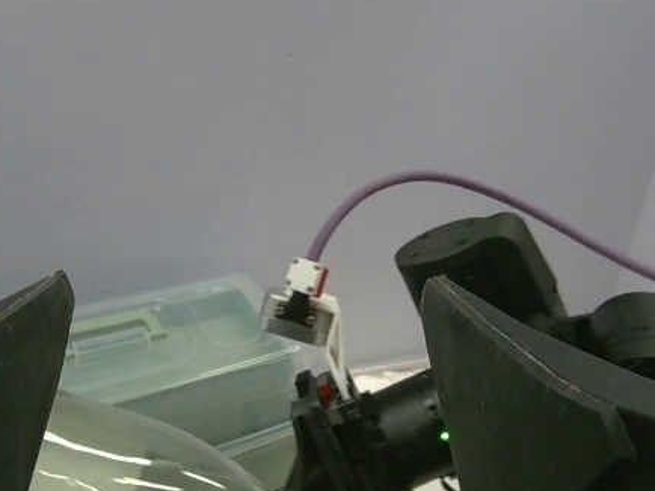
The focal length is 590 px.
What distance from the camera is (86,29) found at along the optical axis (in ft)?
2.044

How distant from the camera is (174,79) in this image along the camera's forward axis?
0.681 meters

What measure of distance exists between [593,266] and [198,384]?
76.1cm

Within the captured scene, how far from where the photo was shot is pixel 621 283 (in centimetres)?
111.3

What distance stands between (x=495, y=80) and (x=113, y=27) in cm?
51.2

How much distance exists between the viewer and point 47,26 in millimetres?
608

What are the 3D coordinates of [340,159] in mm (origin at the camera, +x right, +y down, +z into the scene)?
(16, -117, 804)

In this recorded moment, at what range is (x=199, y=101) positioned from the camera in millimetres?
704

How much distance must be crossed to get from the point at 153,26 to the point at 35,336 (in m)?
0.605

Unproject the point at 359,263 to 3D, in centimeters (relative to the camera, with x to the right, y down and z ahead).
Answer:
(4.6, 2.6, 89.5)

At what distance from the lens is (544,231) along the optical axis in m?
0.995

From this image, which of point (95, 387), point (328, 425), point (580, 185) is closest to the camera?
point (328, 425)

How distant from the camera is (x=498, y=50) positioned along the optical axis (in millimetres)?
810

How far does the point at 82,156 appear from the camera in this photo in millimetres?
683

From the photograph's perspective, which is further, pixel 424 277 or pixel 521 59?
pixel 521 59

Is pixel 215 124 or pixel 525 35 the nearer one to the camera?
pixel 215 124

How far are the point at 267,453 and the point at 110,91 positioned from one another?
0.456m

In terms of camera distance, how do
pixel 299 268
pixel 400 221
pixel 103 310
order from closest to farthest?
pixel 299 268, pixel 103 310, pixel 400 221

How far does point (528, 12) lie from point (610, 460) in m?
0.836

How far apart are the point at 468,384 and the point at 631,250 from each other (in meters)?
1.084

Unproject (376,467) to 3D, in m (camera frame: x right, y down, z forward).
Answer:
(0.025, 0.116, 0.320)

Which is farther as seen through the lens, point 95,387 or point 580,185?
point 580,185

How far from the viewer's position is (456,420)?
12.8 cm
